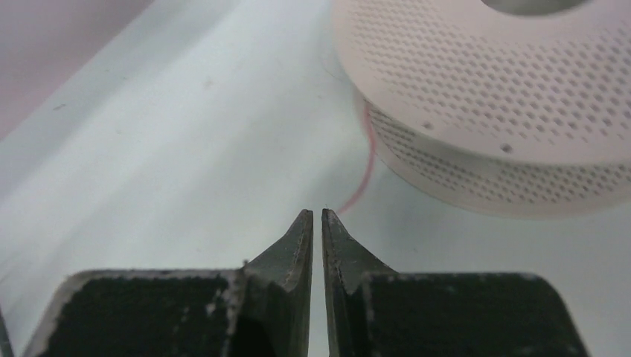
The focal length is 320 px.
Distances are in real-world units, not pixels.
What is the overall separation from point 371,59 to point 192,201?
0.524 feet

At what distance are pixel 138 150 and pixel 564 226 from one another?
0.30 metres

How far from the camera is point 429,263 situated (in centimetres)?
17.0

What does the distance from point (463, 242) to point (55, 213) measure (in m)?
0.32

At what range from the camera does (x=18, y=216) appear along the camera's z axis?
0.28 m

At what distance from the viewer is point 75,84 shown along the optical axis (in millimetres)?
342

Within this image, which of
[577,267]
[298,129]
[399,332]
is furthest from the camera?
[298,129]

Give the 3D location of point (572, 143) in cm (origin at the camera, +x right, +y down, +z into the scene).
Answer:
(9.0, -1.3, 11.2)

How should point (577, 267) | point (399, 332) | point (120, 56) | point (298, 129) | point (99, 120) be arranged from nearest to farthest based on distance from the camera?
point (399, 332) < point (577, 267) < point (298, 129) < point (99, 120) < point (120, 56)

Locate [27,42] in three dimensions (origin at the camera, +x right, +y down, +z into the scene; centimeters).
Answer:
(-32.6, -15.5, 35.7)

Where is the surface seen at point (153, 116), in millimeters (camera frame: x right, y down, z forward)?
(-147, -57, 284)

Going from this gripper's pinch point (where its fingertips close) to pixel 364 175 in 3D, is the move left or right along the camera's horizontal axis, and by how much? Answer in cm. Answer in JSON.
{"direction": "right", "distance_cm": 3.0}

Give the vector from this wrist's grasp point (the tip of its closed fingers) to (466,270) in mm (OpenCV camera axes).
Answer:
(77, 29, 14)

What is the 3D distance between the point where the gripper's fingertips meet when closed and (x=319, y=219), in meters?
0.05

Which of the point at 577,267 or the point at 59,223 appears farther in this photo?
the point at 59,223

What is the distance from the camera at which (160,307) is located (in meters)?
0.03

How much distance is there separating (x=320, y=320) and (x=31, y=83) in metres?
0.42

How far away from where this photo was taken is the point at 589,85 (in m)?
0.12

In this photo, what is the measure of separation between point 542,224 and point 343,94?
0.482 feet

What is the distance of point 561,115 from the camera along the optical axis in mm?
117

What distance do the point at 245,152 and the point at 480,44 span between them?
163mm

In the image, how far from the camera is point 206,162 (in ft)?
0.80

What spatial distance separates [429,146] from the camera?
0.20 meters

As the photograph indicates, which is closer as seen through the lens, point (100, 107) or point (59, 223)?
point (59, 223)

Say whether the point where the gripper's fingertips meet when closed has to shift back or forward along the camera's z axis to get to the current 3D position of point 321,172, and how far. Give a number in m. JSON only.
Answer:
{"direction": "forward", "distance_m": 0.063}

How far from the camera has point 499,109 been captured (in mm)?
125

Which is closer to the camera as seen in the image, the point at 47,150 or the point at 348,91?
the point at 348,91
